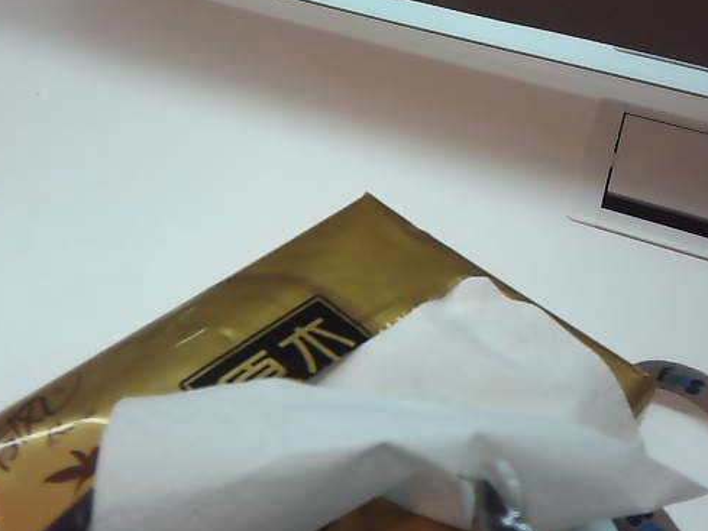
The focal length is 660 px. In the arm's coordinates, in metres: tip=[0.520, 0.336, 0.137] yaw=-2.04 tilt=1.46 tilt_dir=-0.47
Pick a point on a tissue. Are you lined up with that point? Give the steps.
Tissue: pixel (367, 447)
Where the gripper would land, going straight down: (298, 503)
Gap right in the image ≈ 0.009 m
Gap up in the image ≈ 0.010 m
Image right, in the arm's axes = (cos(yaw), sin(yaw)) = (cos(-2.04), sin(-2.04)) = (-0.452, -0.892)
Image up, in the arm's axes = (-sin(yaw), cos(yaw)) = (0.892, -0.452)
Move = gap right × image right + gap up × image up = 0.009 × (-0.452, -0.892) + 0.010 × (0.892, -0.452) = (0.005, -0.013) m
Target = tip + move = (0.520, 0.336) + (0.005, -0.013) = (0.525, 0.323) m
Length of the move = √(0.005² + (-0.013)²) = 0.014 m
Lined up (within 0.02 m)? 0.014 < 0.02, so yes
